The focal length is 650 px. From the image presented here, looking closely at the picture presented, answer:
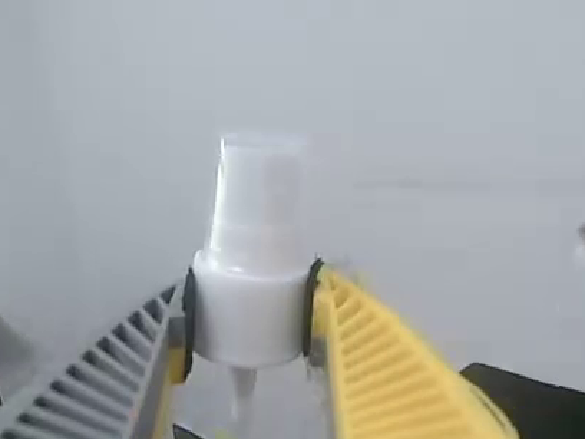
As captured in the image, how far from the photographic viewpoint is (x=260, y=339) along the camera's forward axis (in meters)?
0.13

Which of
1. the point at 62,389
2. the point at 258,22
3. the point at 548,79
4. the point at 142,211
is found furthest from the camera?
the point at 142,211

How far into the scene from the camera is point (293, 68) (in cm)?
100.2

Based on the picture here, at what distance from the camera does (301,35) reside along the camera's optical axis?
97.2 cm

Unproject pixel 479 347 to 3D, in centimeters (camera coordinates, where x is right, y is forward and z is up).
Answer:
(25.0, 90.2, -17.1)

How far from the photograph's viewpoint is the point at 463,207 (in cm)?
86.7

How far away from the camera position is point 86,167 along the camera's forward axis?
4.982 ft

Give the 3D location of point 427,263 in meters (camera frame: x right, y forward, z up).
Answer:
(0.190, 0.933, -0.061)

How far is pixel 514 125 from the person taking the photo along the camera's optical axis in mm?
789

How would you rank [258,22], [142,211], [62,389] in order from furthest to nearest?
[142,211] > [258,22] > [62,389]

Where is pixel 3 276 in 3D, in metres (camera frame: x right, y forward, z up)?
(-0.750, 1.685, -0.147)

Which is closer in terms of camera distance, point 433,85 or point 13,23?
point 433,85

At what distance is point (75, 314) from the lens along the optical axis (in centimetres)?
173.7

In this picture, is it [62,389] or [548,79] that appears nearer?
[62,389]

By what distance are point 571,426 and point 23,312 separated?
1377mm

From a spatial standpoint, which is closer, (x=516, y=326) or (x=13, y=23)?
(x=516, y=326)

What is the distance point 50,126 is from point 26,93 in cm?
10.1

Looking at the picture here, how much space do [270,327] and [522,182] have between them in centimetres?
73.1

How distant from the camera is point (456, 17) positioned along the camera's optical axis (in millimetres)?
799

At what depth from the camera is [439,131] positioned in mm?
860

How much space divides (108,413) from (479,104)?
78.3 cm

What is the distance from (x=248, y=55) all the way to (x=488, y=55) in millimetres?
421

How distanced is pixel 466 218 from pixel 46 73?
112.4cm
